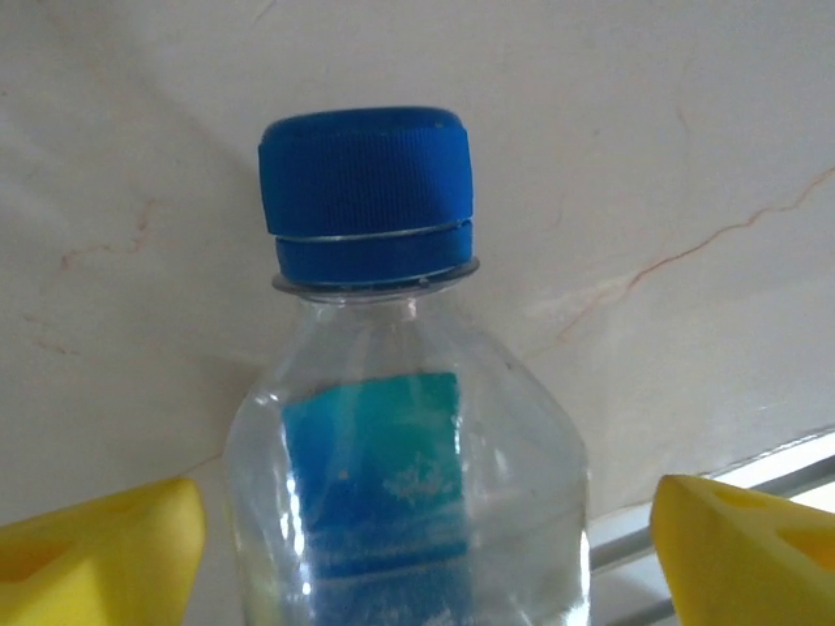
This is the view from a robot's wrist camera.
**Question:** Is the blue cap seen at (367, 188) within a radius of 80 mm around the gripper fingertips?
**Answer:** yes

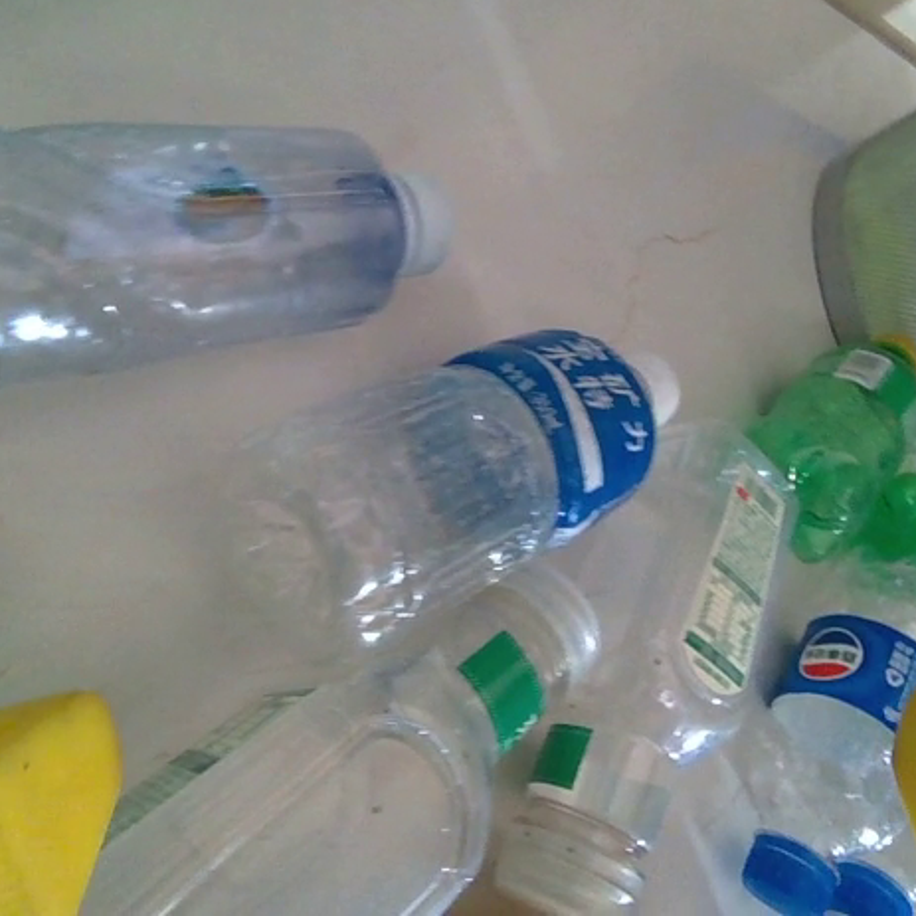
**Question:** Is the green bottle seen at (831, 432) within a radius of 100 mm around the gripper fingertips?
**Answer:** no

